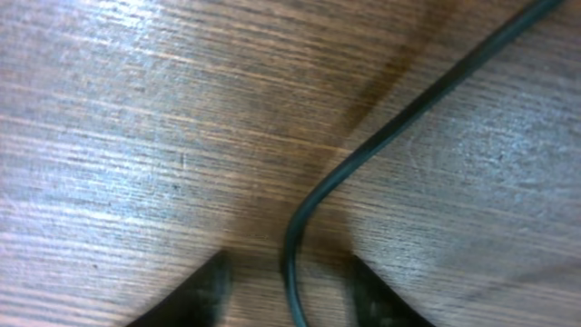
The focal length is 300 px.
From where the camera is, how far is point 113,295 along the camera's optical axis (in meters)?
0.10

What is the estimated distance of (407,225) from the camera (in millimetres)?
94

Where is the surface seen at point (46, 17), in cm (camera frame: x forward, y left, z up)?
(6.9, 5.8, 3.5)

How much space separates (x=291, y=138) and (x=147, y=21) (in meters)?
0.04

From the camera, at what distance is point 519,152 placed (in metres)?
0.09

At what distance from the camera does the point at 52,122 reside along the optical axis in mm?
79

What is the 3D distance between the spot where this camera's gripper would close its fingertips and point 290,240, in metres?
0.01

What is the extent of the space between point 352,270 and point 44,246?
99 millimetres

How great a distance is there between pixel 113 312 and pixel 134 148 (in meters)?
0.07

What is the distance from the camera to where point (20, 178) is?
8.5cm

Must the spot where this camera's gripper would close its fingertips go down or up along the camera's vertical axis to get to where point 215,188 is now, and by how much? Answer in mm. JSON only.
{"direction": "up", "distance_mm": 27}

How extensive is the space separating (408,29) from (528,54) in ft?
0.11

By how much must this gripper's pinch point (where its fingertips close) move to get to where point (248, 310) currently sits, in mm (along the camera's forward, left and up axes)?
(11, 15, -19)

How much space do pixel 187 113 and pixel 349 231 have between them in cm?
6.0

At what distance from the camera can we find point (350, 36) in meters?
0.07

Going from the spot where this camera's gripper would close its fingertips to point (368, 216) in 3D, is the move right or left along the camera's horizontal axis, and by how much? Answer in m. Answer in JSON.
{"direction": "right", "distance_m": 0.025}

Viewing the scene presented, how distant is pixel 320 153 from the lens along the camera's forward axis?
0.273ft

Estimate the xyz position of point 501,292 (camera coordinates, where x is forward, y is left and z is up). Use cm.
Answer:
(10.5, -7.6, -4.6)

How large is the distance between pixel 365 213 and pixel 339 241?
0.01 metres

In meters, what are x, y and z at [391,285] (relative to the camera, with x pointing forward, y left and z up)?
(0.103, -0.035, -0.042)

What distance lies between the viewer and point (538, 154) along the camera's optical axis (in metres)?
0.09

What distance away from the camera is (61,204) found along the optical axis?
88mm
